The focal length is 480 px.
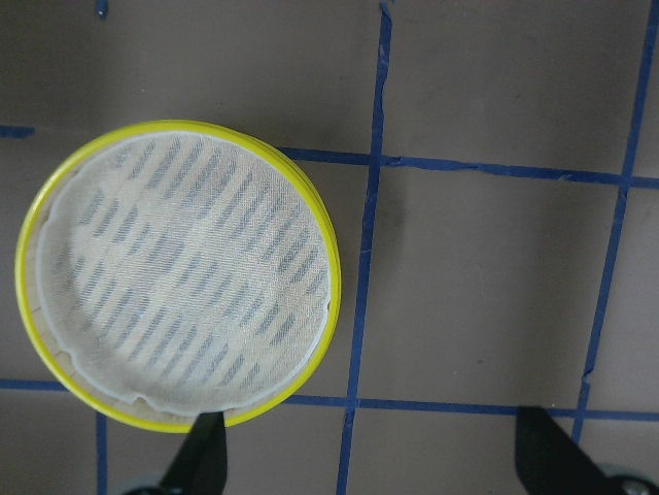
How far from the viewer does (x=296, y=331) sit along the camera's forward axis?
0.370 metres

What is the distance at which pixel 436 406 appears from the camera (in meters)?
0.482

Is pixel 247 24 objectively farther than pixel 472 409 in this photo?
No

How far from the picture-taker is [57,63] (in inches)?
16.14

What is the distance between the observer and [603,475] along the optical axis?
11.1 cm

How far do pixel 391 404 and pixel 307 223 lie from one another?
0.758 feet

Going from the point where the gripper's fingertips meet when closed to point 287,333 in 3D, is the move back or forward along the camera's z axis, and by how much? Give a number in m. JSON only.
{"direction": "forward", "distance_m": 0.211}

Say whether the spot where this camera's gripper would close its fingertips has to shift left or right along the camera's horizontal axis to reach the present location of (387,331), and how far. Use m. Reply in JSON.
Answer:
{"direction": "right", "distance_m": 0.043}

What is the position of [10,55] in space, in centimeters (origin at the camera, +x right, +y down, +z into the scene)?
(-27.5, -16.5, 40.7)

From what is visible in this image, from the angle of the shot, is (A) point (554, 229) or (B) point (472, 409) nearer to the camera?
(A) point (554, 229)

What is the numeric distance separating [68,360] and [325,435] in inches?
10.06

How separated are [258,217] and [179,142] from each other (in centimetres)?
7.5

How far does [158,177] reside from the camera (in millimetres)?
340

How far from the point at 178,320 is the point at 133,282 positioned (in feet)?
0.144

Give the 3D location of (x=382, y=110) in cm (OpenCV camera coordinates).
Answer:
(4.5, -12.2, 42.7)

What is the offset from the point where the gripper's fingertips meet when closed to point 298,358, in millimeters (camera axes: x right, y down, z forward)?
(-38, 29, 214)

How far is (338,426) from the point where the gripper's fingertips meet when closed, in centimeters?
34.6

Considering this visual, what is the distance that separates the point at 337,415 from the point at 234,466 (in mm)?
119

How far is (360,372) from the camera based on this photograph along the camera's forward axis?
47.3cm

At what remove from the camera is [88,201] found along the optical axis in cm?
33.6

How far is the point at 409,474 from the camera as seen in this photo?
1.629 ft

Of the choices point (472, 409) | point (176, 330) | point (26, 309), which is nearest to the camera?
point (26, 309)

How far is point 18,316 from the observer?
1.481 feet

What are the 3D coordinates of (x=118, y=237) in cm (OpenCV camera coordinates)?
(-15.4, -0.7, 34.7)

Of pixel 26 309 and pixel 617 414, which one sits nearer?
pixel 26 309

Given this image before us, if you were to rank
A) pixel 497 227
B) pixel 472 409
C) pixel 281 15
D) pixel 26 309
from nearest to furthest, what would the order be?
pixel 26 309, pixel 281 15, pixel 497 227, pixel 472 409

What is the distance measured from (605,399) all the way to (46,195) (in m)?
0.533
